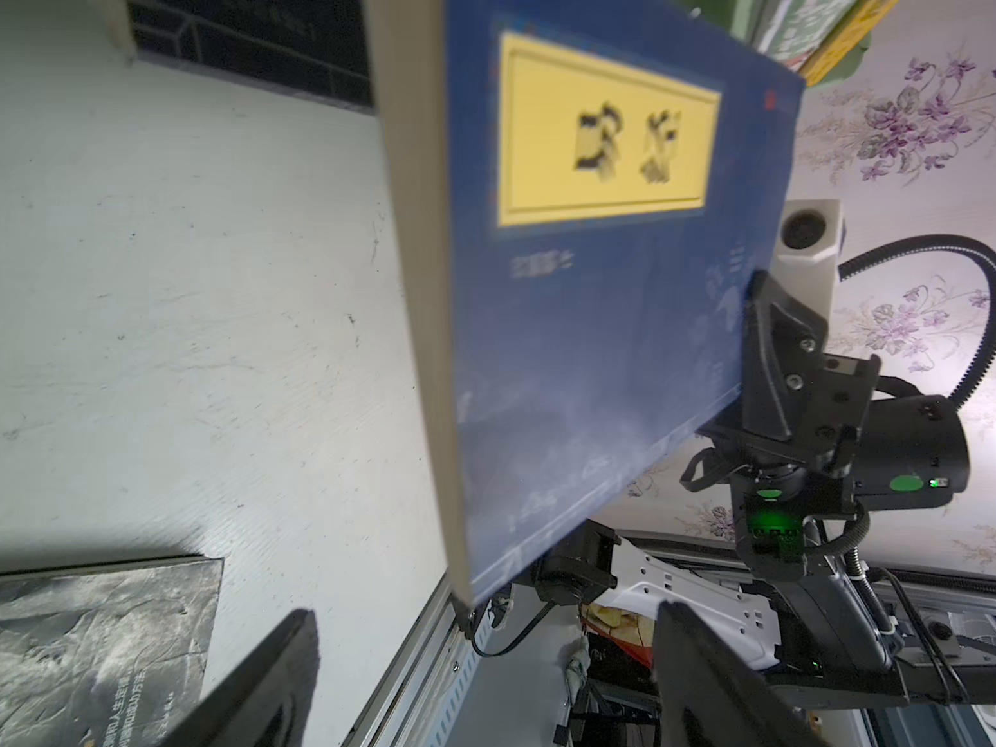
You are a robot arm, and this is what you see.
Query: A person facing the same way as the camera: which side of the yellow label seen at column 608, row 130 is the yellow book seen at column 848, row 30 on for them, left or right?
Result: right
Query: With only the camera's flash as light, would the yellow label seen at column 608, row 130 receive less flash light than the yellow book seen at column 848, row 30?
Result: no
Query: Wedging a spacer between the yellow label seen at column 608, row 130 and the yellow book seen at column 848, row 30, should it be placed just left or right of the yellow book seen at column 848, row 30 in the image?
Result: left
